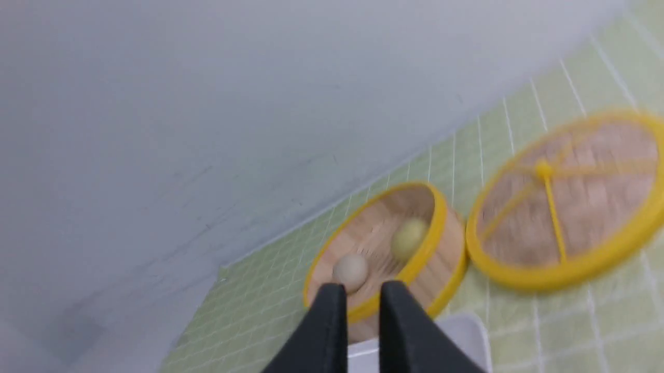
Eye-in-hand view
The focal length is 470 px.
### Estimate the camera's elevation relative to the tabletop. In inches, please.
14.0

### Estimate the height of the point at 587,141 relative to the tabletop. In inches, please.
1.3

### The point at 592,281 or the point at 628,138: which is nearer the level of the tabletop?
point at 592,281

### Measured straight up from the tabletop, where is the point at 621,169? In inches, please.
1.0

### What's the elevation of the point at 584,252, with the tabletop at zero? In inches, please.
0.7

